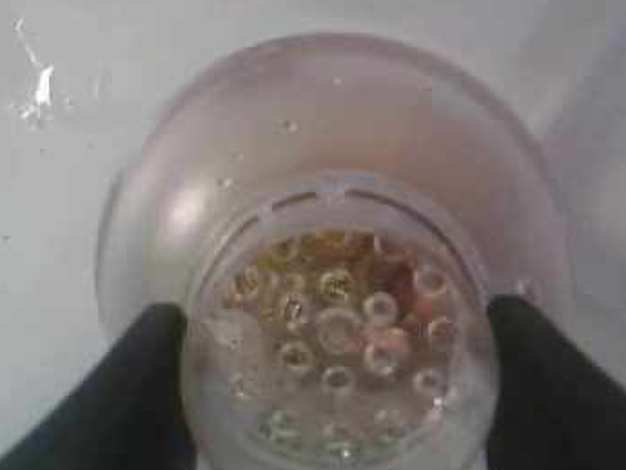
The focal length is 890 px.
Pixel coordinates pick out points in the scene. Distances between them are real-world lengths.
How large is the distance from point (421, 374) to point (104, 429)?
3.5 centimetres

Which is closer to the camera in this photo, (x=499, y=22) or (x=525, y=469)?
(x=525, y=469)

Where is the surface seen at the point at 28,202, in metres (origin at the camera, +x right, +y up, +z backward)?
(-0.113, 0.013, -0.356)

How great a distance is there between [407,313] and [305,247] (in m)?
0.014

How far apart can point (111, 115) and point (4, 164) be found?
0.047 meters

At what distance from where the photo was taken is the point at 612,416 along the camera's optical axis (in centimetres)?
9.0

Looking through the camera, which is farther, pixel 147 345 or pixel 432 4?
pixel 432 4

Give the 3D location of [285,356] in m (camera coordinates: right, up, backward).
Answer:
(-0.003, -0.014, -0.102)

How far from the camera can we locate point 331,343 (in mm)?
103

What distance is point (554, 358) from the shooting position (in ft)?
0.328

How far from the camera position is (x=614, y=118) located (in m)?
0.330

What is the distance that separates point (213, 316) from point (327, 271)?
1.4 cm

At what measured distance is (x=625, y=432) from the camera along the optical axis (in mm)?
87

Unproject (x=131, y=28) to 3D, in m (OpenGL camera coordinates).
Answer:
(-0.074, 0.084, -0.357)

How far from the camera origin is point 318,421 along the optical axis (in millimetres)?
87

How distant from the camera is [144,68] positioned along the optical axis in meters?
0.355

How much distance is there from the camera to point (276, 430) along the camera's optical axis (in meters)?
0.085

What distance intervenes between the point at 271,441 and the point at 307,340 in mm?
22

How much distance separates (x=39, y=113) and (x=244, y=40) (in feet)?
0.288

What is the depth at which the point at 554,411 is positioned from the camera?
93 mm
